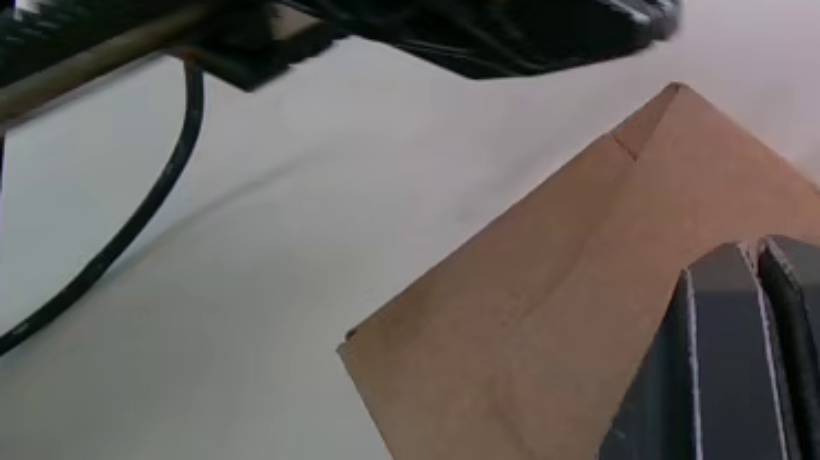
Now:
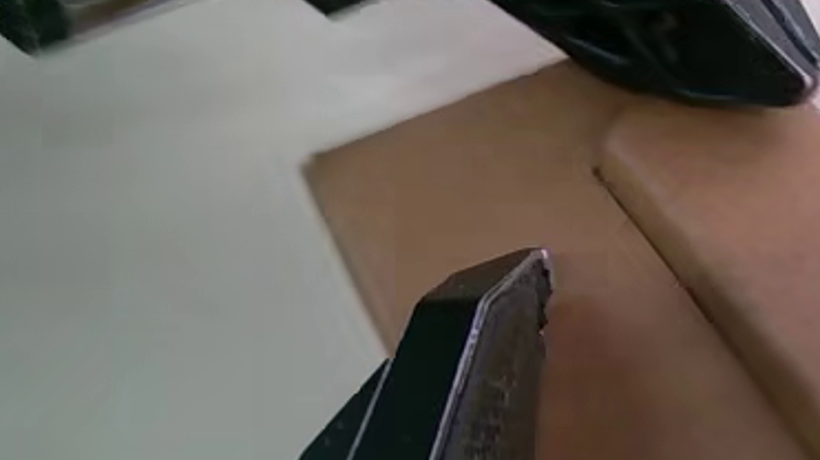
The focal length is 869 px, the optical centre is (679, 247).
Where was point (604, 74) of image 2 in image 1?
moved
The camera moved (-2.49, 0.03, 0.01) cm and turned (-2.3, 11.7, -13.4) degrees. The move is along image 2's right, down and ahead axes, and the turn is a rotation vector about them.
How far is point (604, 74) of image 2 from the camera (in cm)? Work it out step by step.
In image 1: it moved, so can't triangulate
Depth by eye ≈ 12.8 cm
